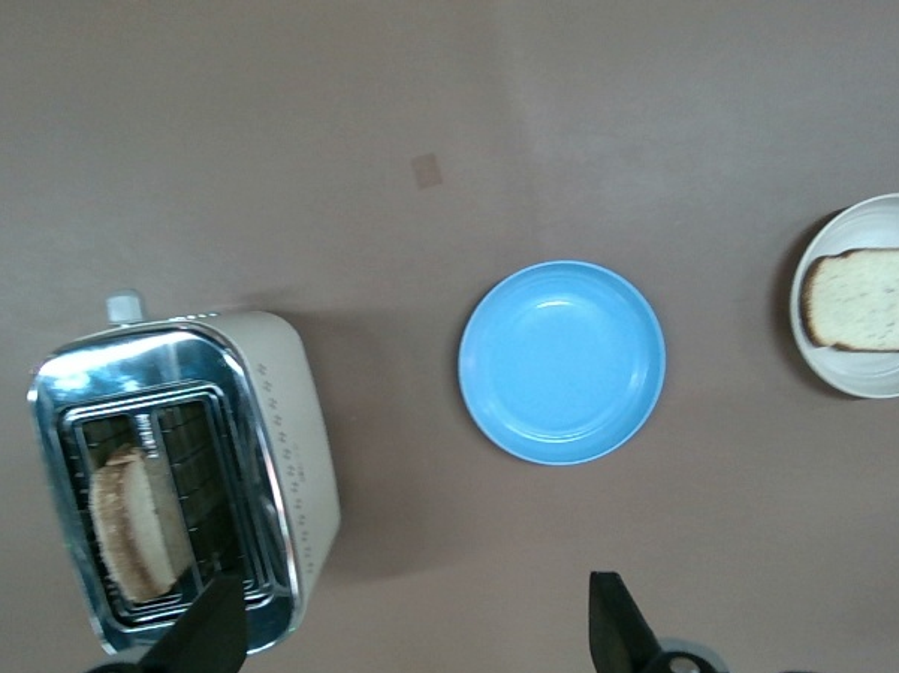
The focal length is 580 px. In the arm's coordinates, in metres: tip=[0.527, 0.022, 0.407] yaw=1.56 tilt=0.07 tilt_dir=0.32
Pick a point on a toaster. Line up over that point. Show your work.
Toaster: at (211, 392)
Where the gripper would land: (438, 365)
Gap right in the picture ≈ -0.150 m
Gap up in the picture ≈ 0.012 m, after correcting for the viewing angle (in raw pixels, the point is below the landing spot)
Picture right, in the arm's axes = (cos(yaw), sin(yaw)) = (cos(1.56), sin(1.56)) = (0.011, 1.000)
Picture up, in the arm's axes = (-sin(yaw), cos(yaw)) = (-1.000, 0.011)
Move = gap right × picture right + gap up × picture up = -0.150 × (0.011, 1.000) + 0.012 × (-1.000, 0.011) = (-0.014, -0.150) m
New position = tip + move = (0.527, 0.022) + (-0.014, -0.150) = (0.513, -0.128) m
Distance to move = √((-0.014)² + (-0.150)²) = 0.151 m
Lined up before the move (within 0.02 m)? 0.151 ≥ 0.02, so no
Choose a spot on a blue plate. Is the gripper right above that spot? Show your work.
Blue plate: at (561, 347)
Where the gripper would land: (438, 365)
Gap right in the picture ≈ 0.121 m
Gap up in the picture ≈ 0.015 m
Picture right, in the arm's axes = (cos(yaw), sin(yaw)) = (cos(1.56), sin(1.56)) = (0.011, 1.000)
Picture up, in the arm's axes = (-sin(yaw), cos(yaw)) = (-1.000, 0.011)
Move = gap right × picture right + gap up × picture up = 0.121 × (0.011, 1.000) + 0.015 × (-1.000, 0.011) = (-0.014, 0.121) m
New position = tip + move = (0.527, 0.022) + (-0.014, 0.121) = (0.513, 0.143) m
Distance to move = √((-0.014)² + 0.121²) = 0.122 m
Lined up (within 0.02 m)? 0.122 ≥ 0.02, so no
